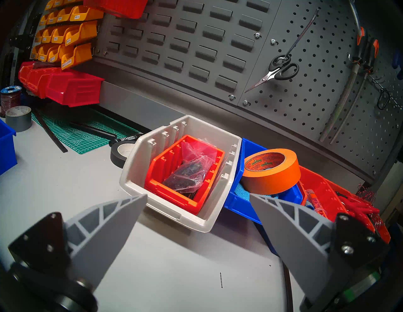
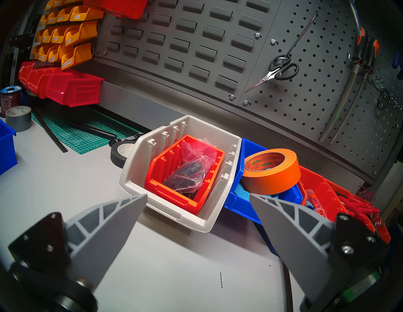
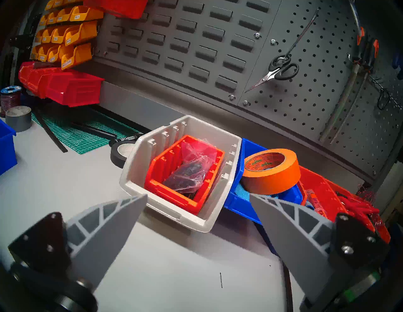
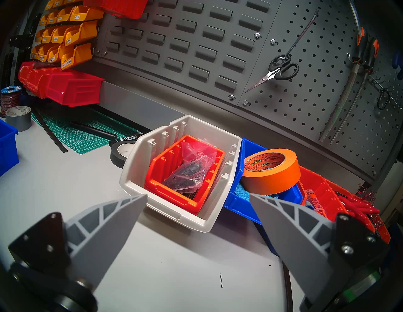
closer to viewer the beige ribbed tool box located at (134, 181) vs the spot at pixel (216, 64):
The beige ribbed tool box located at (134, 181).
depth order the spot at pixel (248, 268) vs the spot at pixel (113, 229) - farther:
The spot at pixel (248, 268).
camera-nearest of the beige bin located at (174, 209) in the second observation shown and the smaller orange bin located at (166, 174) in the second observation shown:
The beige bin.
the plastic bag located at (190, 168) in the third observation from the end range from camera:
30.5 centimeters.
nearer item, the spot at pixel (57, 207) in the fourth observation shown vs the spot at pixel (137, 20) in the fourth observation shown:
The spot at pixel (57, 207) in the fourth observation shown.
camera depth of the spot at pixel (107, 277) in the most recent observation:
16.9 centimeters.
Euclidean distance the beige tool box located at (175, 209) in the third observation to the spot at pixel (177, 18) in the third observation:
43.7 centimeters.
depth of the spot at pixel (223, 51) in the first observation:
34.0 centimeters.
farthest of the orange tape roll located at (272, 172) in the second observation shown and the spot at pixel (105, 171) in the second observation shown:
The spot at pixel (105, 171) in the second observation shown.
